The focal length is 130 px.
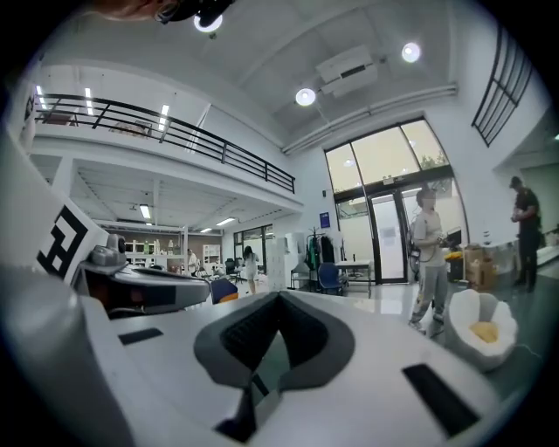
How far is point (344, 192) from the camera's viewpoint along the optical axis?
371.9cm

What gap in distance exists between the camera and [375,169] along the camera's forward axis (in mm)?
3192

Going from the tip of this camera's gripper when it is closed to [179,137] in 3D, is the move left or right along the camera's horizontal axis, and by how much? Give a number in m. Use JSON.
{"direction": "left", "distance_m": 2.007}

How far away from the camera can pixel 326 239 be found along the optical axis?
3489 mm

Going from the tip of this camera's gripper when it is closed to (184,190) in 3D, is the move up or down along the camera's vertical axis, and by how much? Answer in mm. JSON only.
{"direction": "up", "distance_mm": 834}

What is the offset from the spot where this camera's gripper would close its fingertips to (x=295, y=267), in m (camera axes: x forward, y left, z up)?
(3.392, -0.400, -1.088)

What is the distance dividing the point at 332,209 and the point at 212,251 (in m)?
5.20

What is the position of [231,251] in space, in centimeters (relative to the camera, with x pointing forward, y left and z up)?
(588.2, 234.9, -117.4)

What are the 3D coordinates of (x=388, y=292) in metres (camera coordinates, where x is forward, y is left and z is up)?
(2.280, -2.393, -1.500)

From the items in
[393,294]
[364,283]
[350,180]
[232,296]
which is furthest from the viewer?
[350,180]

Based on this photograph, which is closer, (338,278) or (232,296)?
(232,296)

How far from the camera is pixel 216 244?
5667mm

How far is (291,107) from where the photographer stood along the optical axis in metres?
3.56

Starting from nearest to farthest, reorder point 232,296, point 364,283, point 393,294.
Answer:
point 232,296, point 393,294, point 364,283

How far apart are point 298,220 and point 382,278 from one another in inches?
119.71

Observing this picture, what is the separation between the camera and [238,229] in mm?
5964

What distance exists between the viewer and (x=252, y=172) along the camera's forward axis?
125.14 inches

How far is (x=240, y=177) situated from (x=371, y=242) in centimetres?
368.1

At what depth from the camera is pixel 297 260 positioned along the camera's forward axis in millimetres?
3875

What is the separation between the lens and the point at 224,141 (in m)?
2.62

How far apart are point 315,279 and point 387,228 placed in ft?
7.94

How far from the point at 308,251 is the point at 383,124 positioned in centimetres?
463.0

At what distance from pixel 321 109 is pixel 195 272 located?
6.79 m

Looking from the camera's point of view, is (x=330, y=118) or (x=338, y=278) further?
(x=330, y=118)

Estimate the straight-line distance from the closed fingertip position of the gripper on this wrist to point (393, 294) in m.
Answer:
3.43

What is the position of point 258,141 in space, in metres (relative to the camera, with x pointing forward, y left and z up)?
(3.674, 0.695, 2.627)
